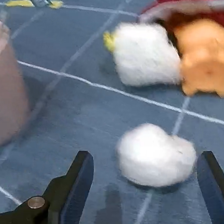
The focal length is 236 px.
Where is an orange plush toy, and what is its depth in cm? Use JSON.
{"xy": [207, 61], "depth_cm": 18.0}
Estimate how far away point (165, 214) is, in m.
0.142
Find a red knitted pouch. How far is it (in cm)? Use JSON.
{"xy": [204, 3], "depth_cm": 18.8}
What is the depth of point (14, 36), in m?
0.286
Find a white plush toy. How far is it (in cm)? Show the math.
Position in the image: (146, 57)
Edge pixels: (112, 55), (177, 51)
Size in pixels = √((177 − 112)² + (55 − 51)²) = 65 px
True size ≈ 5.3 cm
Depth = focal length × true size / size in pixels = 236 × 5.3 / 65 = 19.2 cm
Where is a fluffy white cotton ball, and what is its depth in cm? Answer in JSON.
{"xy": [155, 161], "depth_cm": 13.2}
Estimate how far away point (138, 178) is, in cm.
14.0
